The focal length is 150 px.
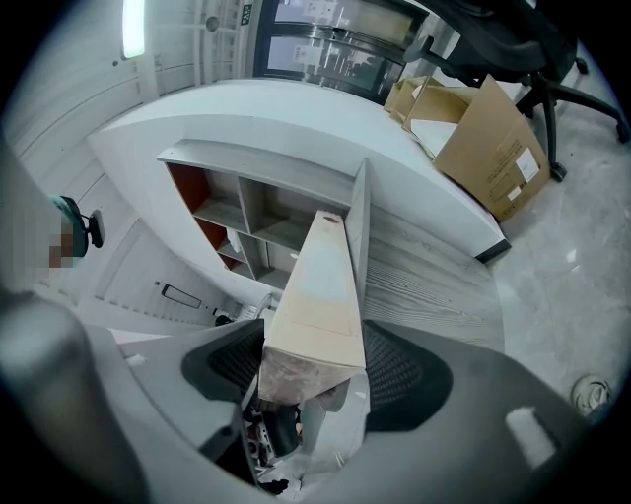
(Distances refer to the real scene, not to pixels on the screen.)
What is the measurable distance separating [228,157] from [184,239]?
52.03 inches

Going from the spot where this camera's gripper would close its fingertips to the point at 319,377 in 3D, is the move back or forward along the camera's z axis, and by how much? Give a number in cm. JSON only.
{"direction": "back", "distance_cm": 3.1}

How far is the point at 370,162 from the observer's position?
331mm

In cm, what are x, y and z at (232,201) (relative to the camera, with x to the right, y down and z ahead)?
(-34.4, -19.5, 56.3)

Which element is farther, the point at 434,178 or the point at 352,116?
the point at 352,116

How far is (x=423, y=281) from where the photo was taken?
0.283 m

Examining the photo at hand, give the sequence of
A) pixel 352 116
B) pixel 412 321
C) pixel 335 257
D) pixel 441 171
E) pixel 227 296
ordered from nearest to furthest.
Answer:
pixel 335 257, pixel 412 321, pixel 441 171, pixel 352 116, pixel 227 296

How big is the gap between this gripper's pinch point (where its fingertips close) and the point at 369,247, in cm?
22.8

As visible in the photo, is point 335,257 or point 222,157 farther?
point 222,157

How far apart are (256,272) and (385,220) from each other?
2.843 ft

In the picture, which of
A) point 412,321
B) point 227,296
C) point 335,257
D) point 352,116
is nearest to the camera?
point 335,257

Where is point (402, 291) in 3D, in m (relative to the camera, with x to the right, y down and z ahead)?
(0.171, 0.085, 0.258)

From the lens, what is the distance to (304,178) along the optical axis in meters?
0.323

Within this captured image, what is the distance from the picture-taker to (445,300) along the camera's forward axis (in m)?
0.268

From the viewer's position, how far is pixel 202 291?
295.8 centimetres

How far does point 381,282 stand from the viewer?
0.256 meters

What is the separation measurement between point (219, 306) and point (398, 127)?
529.6 centimetres

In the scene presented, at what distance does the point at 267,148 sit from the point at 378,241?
0.379 meters

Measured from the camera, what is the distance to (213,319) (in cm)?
365.8

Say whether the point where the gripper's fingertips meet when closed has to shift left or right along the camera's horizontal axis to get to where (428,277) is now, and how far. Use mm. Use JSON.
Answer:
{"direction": "right", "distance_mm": 270}

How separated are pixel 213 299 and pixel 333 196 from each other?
450.4 cm

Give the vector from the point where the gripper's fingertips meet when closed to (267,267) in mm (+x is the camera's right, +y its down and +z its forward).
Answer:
(-339, 91, 962)

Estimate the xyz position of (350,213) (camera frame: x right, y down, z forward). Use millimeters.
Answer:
(71, -69, 287)

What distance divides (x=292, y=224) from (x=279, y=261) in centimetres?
45.7

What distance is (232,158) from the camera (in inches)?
12.43

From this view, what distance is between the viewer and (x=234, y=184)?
50.4 centimetres

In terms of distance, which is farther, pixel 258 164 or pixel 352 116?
pixel 352 116
